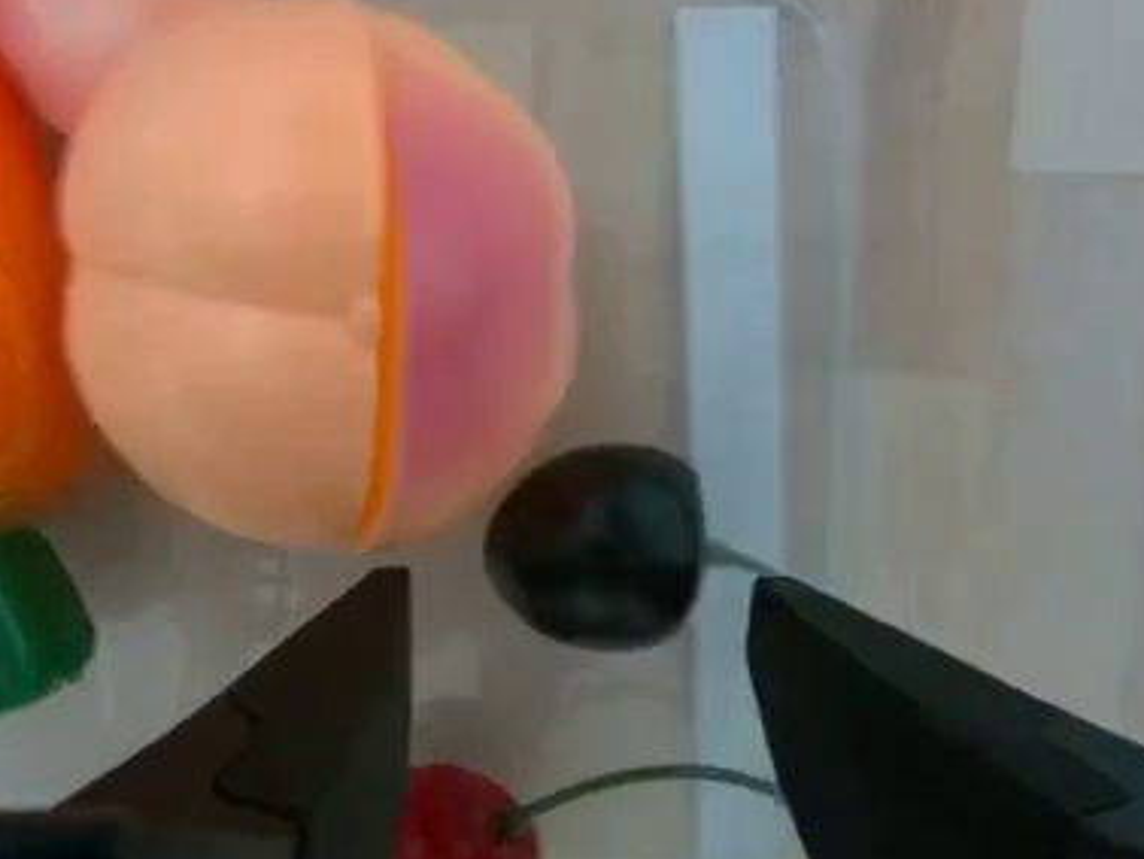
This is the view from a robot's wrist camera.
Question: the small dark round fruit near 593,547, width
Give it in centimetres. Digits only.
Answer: 2.6

